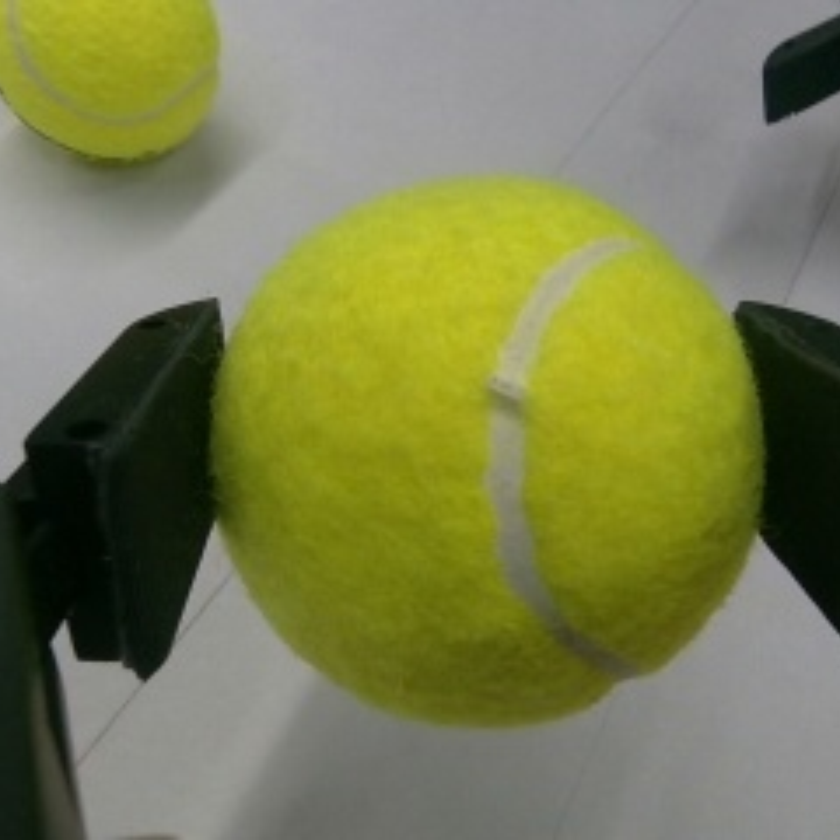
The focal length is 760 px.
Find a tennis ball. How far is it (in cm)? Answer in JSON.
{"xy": [484, 435], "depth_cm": 7.7}
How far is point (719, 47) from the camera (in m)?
0.343
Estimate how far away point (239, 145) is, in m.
0.255
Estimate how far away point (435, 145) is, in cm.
27.4
